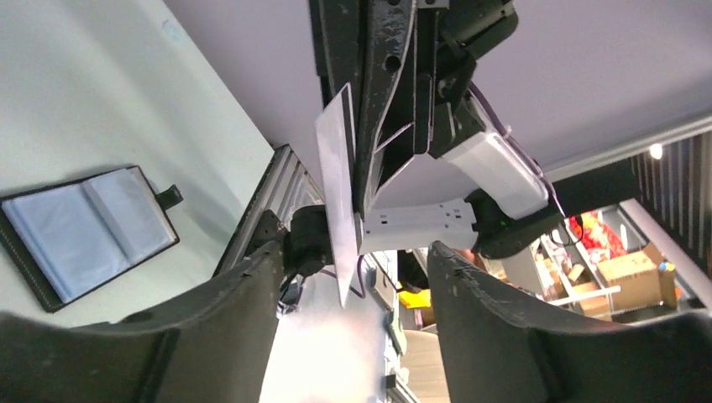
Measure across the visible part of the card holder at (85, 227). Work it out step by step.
True size ≈ 14.9 cm
Edge pixels: (14, 262), (149, 187)
Apparent size = √((149 - 14)² + (262 - 187)²) = 154 px
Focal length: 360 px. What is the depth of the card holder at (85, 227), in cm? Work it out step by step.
Distance from the camera = focal length · true size / apparent size = 360 · 14.9 / 154 = 34.8 cm
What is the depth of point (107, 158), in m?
0.400
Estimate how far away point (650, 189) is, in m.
3.892
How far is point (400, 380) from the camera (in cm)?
87.2
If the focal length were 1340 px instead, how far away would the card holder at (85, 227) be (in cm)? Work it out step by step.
Distance from the camera = focal length · true size / apparent size = 1340 · 14.9 / 154 = 129.6 cm
